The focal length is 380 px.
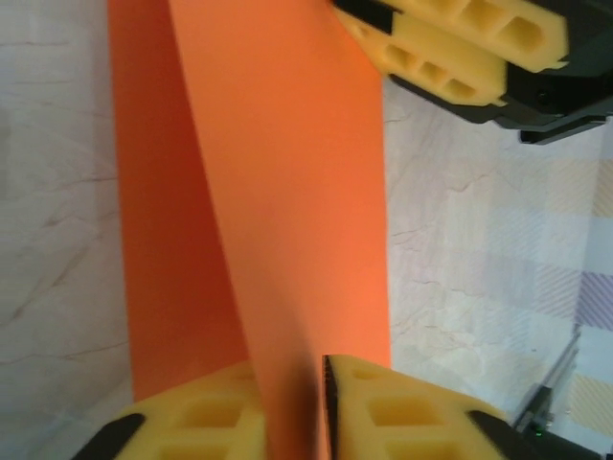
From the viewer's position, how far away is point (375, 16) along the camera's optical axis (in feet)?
0.362

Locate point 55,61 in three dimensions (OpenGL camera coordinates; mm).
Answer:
(-47, 32, -71)

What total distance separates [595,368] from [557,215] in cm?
38.3

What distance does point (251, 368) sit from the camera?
0.264 ft

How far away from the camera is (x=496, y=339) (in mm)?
295

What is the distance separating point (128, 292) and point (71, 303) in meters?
0.012

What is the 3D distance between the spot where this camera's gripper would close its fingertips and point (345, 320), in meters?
0.045

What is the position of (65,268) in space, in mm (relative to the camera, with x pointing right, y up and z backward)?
(-49, -8, -77)

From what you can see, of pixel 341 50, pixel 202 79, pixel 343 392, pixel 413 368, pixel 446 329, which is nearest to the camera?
pixel 343 392

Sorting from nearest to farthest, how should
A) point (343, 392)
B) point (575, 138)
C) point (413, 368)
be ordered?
point (343, 392), point (413, 368), point (575, 138)

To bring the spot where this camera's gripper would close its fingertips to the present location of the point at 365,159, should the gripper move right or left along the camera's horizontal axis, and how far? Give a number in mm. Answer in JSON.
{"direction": "right", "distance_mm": 23}

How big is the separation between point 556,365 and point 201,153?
23.45 inches

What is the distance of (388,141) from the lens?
152mm

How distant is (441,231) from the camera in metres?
0.197

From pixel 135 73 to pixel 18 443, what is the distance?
8.0cm

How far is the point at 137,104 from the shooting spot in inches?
3.22

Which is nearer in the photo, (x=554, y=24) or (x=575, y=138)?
(x=554, y=24)

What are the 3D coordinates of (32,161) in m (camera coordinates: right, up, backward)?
(-0.051, 0.013, -0.071)

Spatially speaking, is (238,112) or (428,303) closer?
(238,112)

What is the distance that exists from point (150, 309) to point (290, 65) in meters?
0.076

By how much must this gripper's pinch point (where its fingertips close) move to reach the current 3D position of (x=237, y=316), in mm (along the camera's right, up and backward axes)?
(-19, 11, -12)

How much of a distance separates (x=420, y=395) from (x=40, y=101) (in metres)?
0.090

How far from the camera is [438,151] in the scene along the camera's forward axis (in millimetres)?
183

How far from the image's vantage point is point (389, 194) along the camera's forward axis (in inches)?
6.20

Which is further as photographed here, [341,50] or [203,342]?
[341,50]

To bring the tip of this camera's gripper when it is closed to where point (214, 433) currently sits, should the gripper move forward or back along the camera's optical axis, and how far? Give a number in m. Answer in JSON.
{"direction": "back", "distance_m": 0.035}

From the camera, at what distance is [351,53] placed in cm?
12.5
